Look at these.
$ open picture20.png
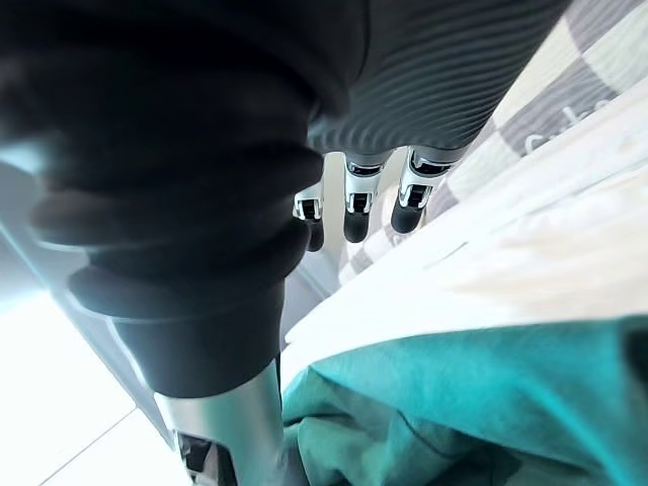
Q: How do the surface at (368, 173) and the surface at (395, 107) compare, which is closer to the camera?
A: The surface at (395, 107).
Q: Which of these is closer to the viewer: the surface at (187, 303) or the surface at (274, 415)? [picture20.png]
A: The surface at (187, 303).
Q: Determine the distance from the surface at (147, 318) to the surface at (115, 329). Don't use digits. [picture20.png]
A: Eighteen millimetres.
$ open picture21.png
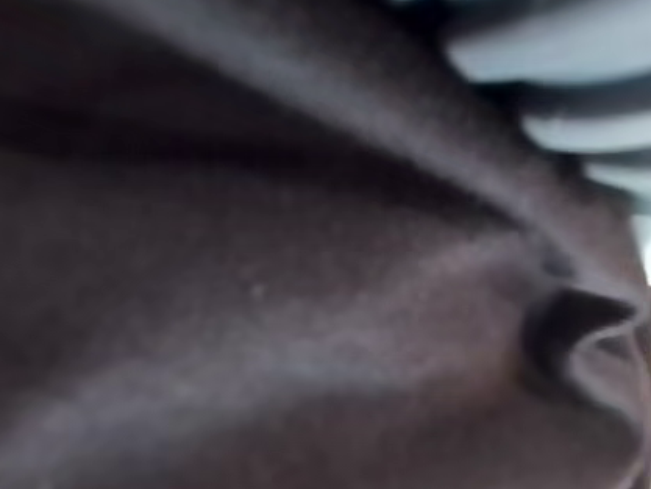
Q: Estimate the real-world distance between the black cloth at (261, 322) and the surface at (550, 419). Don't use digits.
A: Fifty-one millimetres.
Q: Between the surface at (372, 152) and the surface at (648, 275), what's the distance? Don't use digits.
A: Fifty-four millimetres.
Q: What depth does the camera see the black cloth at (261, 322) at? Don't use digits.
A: Fifty-nine millimetres.
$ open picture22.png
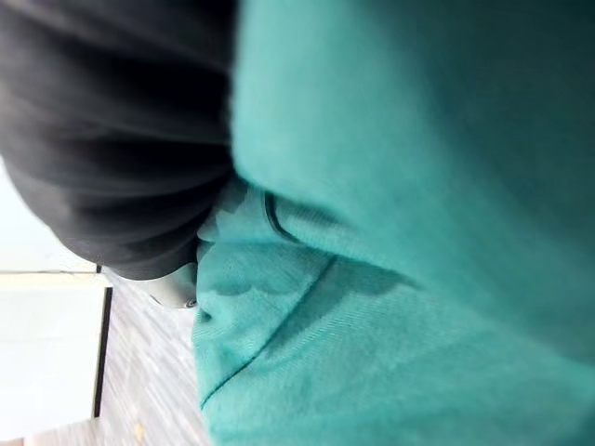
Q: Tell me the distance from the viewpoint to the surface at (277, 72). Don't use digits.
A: Forty-six millimetres.
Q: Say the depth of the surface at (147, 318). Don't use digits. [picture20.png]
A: Sixty-three millimetres.
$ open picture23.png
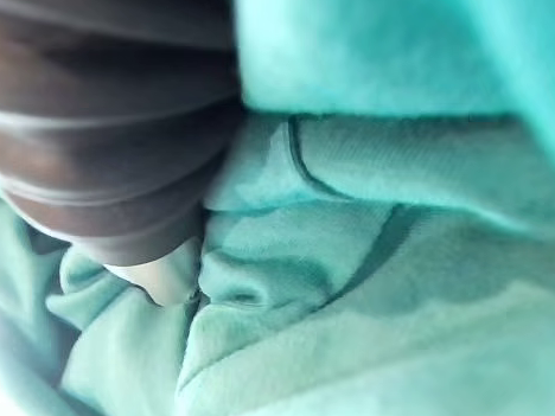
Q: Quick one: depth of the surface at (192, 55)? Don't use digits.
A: Sixty-four millimetres.
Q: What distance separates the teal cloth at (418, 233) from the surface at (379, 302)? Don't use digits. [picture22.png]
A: Nineteen millimetres.
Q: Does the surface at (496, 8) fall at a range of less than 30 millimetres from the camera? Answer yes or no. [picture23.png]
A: No.
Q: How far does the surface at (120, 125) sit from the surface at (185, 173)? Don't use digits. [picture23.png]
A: Sixteen millimetres.
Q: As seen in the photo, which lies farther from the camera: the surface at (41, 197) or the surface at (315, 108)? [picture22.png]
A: The surface at (41, 197).
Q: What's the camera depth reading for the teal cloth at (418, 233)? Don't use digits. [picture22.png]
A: Fifty-three millimetres.
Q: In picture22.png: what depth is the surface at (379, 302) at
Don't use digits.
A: Sixty-four millimetres.
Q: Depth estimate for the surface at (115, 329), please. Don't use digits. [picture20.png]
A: Seventy-four millimetres.
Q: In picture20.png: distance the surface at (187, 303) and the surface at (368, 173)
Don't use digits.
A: One hundred sixteen millimetres.
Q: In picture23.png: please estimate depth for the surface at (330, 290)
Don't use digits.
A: Eighty-five millimetres.
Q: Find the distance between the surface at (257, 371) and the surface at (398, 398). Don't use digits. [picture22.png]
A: Thirty-six millimetres.
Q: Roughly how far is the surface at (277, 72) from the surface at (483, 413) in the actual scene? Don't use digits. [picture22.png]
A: Eighty-one millimetres.
